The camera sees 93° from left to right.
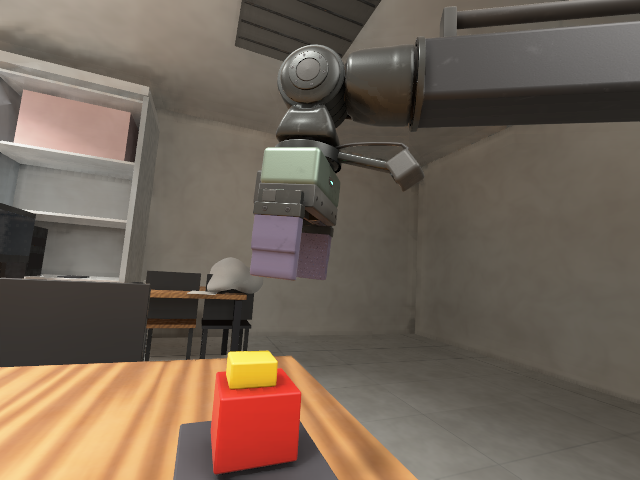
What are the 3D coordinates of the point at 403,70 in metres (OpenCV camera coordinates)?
(0.073, -0.149, 0.266)

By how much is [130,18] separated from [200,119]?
172.0cm

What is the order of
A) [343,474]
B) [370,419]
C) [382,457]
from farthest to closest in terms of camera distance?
[370,419], [382,457], [343,474]

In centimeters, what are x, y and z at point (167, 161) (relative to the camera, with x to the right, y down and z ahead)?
(-210.3, -108.3, 418.2)

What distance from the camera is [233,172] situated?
177.13 inches

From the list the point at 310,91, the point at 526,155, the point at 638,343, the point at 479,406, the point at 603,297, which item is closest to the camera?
the point at 310,91

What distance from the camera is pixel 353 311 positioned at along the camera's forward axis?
5.037m

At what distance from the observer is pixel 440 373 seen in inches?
125.77

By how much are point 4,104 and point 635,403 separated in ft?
21.276

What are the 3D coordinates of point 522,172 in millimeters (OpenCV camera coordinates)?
(2583, -861, 3868)

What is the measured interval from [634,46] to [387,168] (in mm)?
211

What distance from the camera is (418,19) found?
2508mm

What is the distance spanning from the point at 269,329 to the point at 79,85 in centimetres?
364.2

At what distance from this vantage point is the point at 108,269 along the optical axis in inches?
138.21

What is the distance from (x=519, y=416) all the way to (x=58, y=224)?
15.659 feet

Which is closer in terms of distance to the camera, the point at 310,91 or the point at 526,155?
the point at 310,91

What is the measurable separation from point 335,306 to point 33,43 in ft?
15.678

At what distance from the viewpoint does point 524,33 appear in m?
0.257

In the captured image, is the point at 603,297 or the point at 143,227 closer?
the point at 603,297

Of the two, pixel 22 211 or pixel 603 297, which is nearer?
pixel 22 211

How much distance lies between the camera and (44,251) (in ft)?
9.882

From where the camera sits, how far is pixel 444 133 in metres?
4.410

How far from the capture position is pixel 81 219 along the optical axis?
2996 mm
